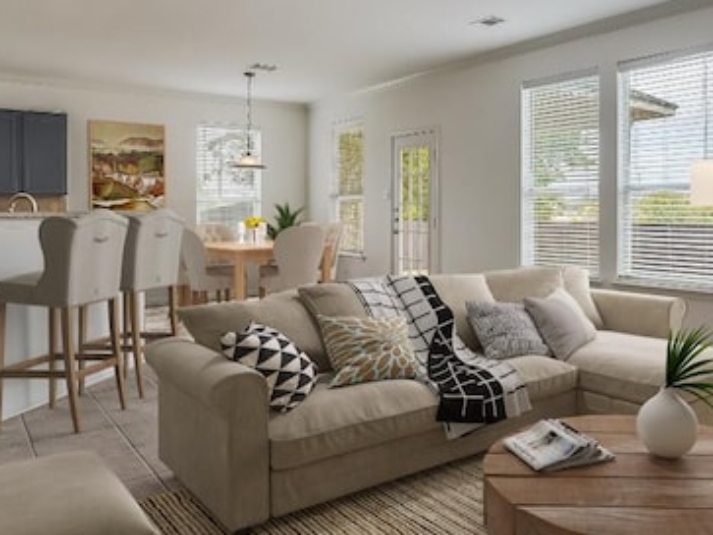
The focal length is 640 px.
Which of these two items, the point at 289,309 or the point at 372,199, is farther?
the point at 372,199

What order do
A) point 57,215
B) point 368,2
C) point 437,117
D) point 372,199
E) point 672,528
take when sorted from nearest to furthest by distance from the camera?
point 672,528
point 57,215
point 368,2
point 437,117
point 372,199

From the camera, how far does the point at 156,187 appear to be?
27.4ft

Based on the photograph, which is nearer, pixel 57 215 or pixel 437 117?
pixel 57 215

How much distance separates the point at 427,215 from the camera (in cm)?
703

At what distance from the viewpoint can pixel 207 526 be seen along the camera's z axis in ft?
8.62

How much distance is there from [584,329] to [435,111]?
383 cm

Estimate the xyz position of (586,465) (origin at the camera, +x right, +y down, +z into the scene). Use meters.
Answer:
(0.78, 0.66, 2.12)

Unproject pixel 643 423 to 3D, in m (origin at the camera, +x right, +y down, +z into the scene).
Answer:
(0.99, 0.54, 2.14)

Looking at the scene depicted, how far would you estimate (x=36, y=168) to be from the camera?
7.53m

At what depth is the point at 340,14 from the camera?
4954 mm

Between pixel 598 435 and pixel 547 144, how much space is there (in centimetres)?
366

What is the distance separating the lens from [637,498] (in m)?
1.88

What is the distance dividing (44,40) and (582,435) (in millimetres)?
5734

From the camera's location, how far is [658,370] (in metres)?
2.98

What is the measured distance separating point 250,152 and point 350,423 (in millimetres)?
6663

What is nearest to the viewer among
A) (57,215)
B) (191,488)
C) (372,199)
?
(191,488)

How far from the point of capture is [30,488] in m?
1.87

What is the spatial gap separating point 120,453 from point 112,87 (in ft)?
18.6

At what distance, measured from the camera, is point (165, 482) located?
10.1 feet

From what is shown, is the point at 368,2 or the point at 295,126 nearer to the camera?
the point at 368,2

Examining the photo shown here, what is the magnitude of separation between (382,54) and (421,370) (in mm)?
4058

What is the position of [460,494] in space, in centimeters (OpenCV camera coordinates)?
(44, 93, 270)
